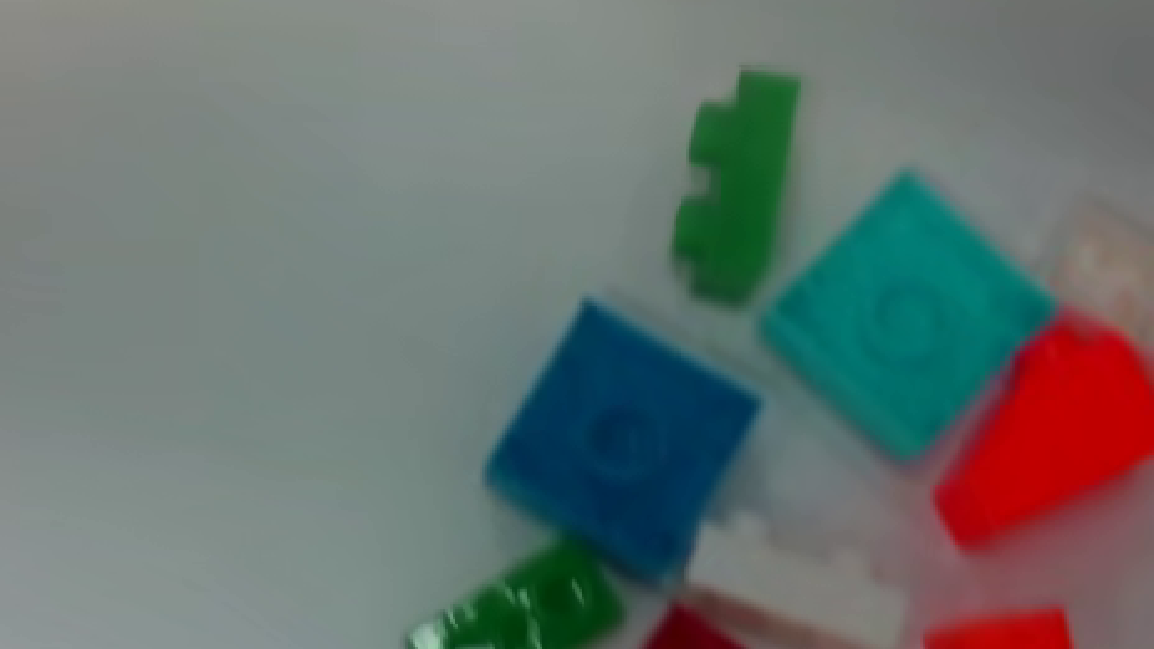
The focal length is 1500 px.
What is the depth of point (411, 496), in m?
0.24
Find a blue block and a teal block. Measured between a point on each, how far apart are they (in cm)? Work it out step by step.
Blue block: pixel (625, 436), depth: about 23.0 cm
Teal block: pixel (906, 314), depth: about 23.4 cm
Gap in the image plane: about 4.8 cm
Depth gap = 23.4 - 23.0 = 0.4 cm
Distance = sqrt(gap in the image plane^2 + depth gap^2) = sqrt(4.8^2 + 0.4^2) = 4.8 cm
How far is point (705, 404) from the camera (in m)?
0.23
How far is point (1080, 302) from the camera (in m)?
0.24
